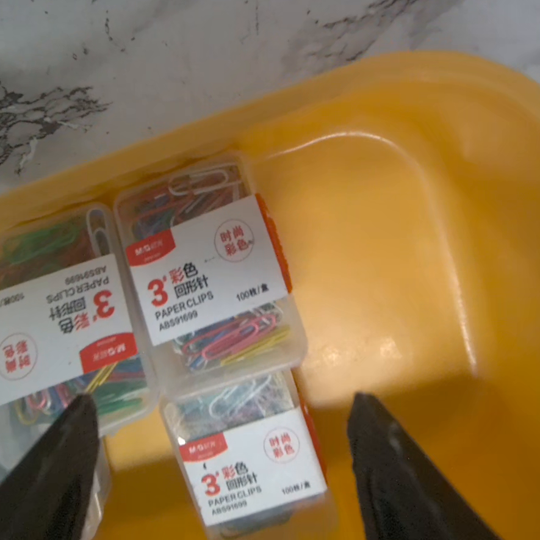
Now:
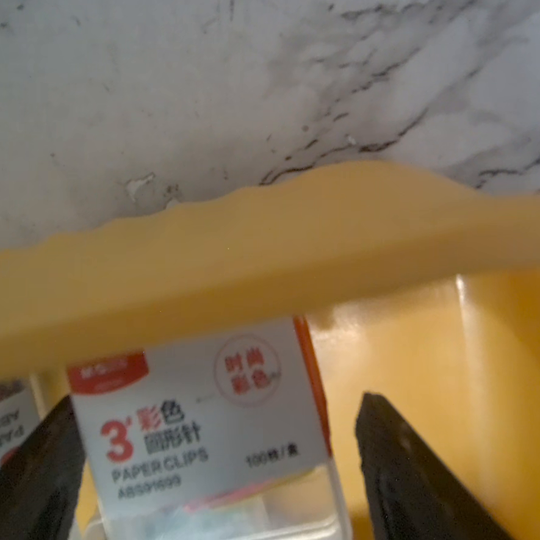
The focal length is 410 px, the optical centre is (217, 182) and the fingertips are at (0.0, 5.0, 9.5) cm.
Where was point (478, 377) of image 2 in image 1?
[445, 246]
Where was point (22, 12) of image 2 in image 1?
[134, 41]
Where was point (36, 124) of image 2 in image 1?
[140, 108]
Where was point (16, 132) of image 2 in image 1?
[127, 115]
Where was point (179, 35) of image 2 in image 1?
[226, 46]
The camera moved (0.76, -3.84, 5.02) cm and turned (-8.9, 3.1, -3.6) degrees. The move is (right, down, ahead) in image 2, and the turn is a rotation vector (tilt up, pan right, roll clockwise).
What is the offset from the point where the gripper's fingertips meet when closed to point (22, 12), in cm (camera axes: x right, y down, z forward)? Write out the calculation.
Match in image 1: (134, 41)
Lens distortion: small
With the camera's turn undone = (134, 41) rotated by (8.9, -3.1, 3.6) degrees = (116, -43)
Parallax in x = 116 - 22 = 94 px
Pixels from centre = 116 - 217 = -101 px
Depth = (focal length * move right - pixels from centre * move ahead) / parallax = (410 * 0.76 - (-101) * 5.02) / 94 = (311.6 - (-507.02)) / 94 = 818.62 / 94 = 8.7 cm
Right of the camera ~ -4.2 cm
Down from the camera ~ -3.4 cm
From the fingertips = (right, down, depth) - fingertips = (-4.2, -3.4, 8.7) - (0.0, 5.0, 9.5) = (-4.2, -8.4, -0.8) cm
If I closed now, would that point be between the fingertips? no
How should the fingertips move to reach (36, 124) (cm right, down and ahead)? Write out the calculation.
Match in image 1: (140, 108)
Lens distortion: small
With the camera's turn undone = (140, 108) rotated by (8.9, -3.1, 3.6) degrees = (120, 33)
Parallax in y = 33 - 124 = -91 px
Pixels from centre = 33 - 182 = -149 px
Depth = (focal length * move down - pixels from centre * move ahead) / parallax = (410 * (-3.84) - (-149) * 5.02) / (-91) = (-1574.4 - (-747.98)) / (-91) = -826.42 / (-91) = 9.1 cm
Right of the camera = (x - centre x) * depth / focal length = (36 - 217) * 9.1 / 410 = -4.0 cm
Down from the camera = (y - centre y) * depth / focal length = (124 - 182) * 9.1 / 410 = -1.3 cm
From the fingertips = (right, down, depth) - fingertips = (-4.0, -1.3, 9.1) - (0.0, 5.0, 9.5) = (-4.0, -6.3, -0.4) cm
If I closed now, would that point be between the fingertips? no
